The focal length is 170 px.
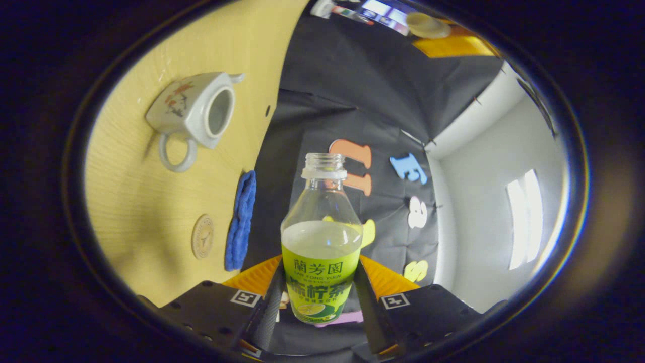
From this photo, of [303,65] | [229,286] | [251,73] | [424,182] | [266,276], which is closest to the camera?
[229,286]

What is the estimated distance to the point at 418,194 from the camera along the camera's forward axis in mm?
1110

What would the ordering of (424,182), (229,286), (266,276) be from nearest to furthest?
(229,286) < (266,276) < (424,182)

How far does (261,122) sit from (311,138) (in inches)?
11.56

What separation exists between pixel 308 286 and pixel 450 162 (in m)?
2.78

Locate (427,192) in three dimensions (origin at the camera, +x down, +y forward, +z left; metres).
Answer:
(0.068, 1.184, -0.880)

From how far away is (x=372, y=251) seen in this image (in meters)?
0.77

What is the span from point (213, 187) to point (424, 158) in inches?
64.40

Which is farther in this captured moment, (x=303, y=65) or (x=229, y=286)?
(x=303, y=65)

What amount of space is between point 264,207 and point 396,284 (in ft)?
2.11

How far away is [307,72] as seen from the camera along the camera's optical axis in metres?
0.71

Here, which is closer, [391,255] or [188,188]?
[188,188]

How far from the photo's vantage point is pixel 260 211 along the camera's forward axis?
637mm

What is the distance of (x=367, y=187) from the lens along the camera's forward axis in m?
0.89

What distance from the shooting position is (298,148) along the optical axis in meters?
0.78

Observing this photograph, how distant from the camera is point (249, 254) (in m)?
0.57

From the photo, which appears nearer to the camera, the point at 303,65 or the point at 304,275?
the point at 304,275

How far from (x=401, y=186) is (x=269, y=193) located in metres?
0.85

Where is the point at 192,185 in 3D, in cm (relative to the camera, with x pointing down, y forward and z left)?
(0.0, 21.7, 23.8)

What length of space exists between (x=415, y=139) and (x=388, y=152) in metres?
0.58

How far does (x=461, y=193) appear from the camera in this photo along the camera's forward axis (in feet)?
5.58

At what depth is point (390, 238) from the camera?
85.1 centimetres

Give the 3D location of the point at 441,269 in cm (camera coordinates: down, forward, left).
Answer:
(95.6, 107.8, -116.2)
